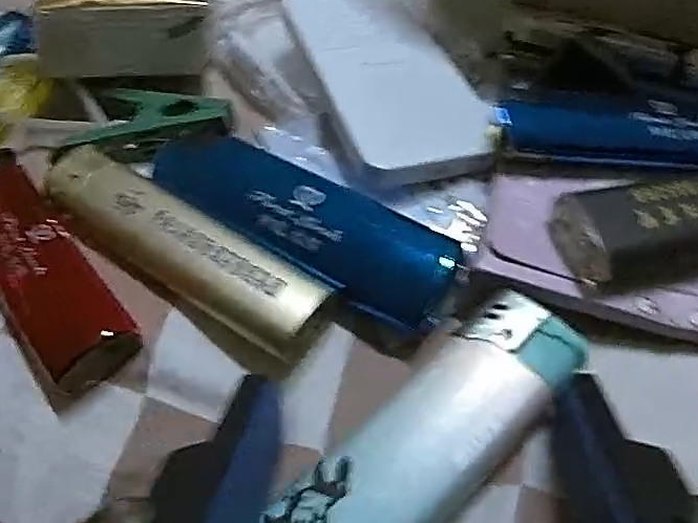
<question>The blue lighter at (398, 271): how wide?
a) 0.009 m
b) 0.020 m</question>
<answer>b</answer>
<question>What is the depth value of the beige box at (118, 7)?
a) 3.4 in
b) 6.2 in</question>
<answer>b</answer>
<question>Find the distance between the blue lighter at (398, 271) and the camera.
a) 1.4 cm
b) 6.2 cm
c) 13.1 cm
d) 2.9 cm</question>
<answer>c</answer>
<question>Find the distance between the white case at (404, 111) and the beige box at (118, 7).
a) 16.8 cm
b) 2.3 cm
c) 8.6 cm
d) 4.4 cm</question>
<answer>c</answer>
